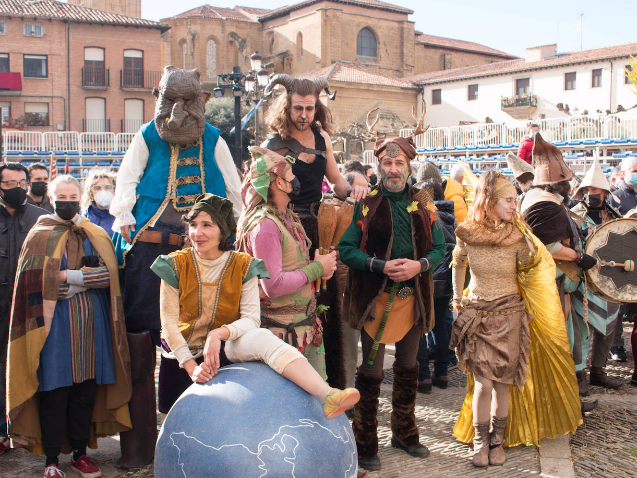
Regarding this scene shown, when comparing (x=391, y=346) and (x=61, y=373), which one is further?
(x=391, y=346)

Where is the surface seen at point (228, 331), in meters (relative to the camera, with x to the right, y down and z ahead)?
(-0.45, 0.46, 3.33)

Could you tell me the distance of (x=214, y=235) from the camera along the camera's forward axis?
3.56m

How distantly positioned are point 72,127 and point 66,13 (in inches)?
288

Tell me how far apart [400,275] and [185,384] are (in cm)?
149

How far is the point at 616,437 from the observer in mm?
4777

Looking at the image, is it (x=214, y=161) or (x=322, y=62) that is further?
(x=322, y=62)

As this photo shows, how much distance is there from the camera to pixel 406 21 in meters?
54.8

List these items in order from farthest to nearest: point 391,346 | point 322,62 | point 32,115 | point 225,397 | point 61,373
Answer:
point 322,62
point 32,115
point 391,346
point 61,373
point 225,397

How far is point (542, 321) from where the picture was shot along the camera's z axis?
4.58 m

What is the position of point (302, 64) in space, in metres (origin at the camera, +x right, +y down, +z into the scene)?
(-1.32, -14.28, 54.43)

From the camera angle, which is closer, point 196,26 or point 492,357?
point 492,357

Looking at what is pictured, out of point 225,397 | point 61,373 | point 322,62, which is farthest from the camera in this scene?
point 322,62

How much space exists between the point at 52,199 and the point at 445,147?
2654 cm

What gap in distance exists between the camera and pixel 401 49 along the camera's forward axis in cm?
5473

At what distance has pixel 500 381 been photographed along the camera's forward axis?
436cm

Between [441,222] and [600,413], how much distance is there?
208 centimetres

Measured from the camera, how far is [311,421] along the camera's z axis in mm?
2868

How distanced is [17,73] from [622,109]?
116 feet

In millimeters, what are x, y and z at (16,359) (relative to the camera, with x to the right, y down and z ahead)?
(-1785, 715, 3947)

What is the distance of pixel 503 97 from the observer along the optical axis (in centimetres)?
4356

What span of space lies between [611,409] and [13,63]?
44439 mm

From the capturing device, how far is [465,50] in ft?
193
